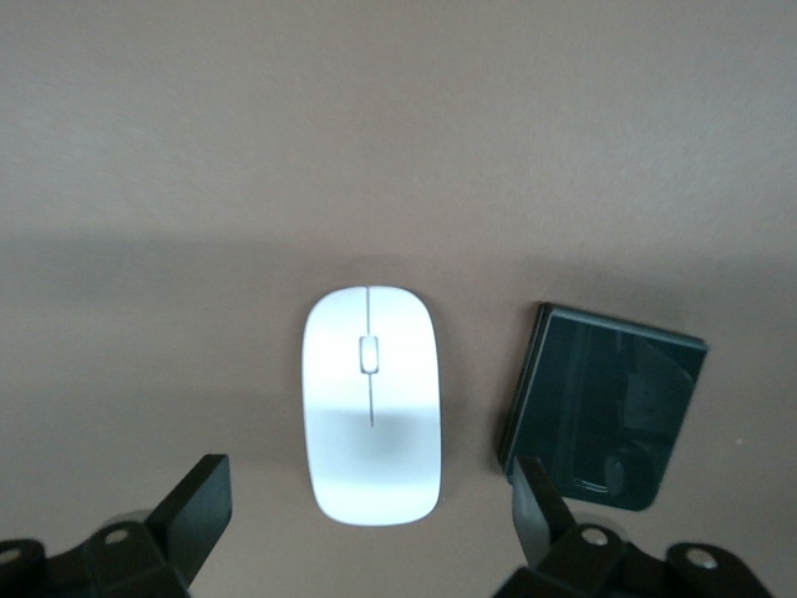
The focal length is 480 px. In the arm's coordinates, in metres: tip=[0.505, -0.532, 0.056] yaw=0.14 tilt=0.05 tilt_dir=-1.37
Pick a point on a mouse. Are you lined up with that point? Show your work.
Mouse: at (369, 345)
Spot straight below the gripper: (377, 438)
Gap right in the image ≈ -0.002 m
Gap up in the image ≈ 0.041 m
Image right, in the arm's axes = (cos(yaw), sin(yaw)) = (cos(0.14), sin(0.14)) = (0.990, 0.140)
Image up, in the arm's axes = (-sin(yaw), cos(yaw)) = (-0.140, 0.990)
Move = gap right * image right + gap up * image up = -0.002 * (0.990, 0.140) + 0.041 * (-0.140, 0.990) = (-0.008, 0.040) m
Goal = tip + move = (0.505, -0.532) + (-0.008, 0.040) = (0.497, -0.492) m
Distance to move = sqrt((-0.008)^2 + 0.040^2) = 0.041 m
Lined up (within 0.02 m)? 0.041 >= 0.02, so no
